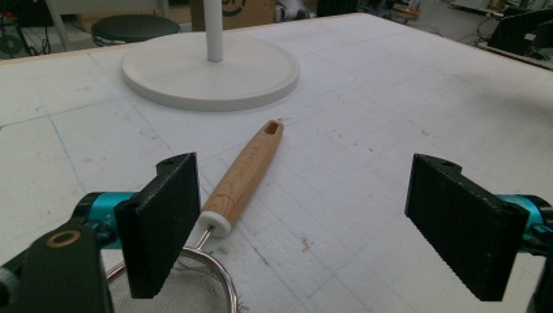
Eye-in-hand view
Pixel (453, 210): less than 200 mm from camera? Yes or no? Yes
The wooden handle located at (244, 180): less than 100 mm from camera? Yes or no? No
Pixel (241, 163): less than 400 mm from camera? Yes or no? Yes
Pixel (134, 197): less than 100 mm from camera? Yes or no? Yes
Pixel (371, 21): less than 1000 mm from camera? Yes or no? Yes
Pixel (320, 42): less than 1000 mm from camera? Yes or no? Yes
